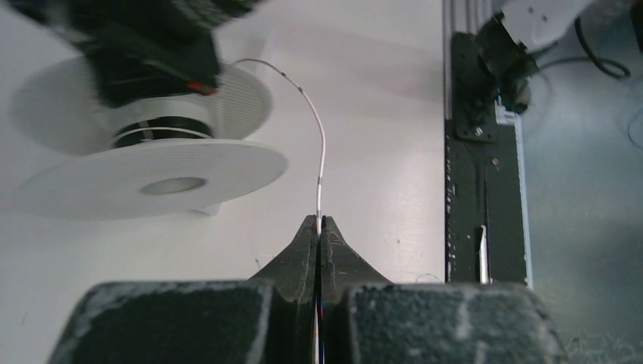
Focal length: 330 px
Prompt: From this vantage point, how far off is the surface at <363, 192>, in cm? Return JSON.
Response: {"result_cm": 47.6}

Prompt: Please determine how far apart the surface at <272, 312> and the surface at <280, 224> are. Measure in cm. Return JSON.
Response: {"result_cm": 41.8}

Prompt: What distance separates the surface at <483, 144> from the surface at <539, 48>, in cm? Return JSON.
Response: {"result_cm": 16.2}

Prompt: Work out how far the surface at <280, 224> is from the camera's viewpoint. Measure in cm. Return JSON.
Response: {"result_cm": 45.0}

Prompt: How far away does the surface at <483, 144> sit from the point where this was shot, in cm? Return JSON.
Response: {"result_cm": 51.6}

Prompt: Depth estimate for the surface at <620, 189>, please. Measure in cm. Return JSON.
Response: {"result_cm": 52.8}

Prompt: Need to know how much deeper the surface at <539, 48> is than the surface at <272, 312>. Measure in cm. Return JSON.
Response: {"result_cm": 35.2}

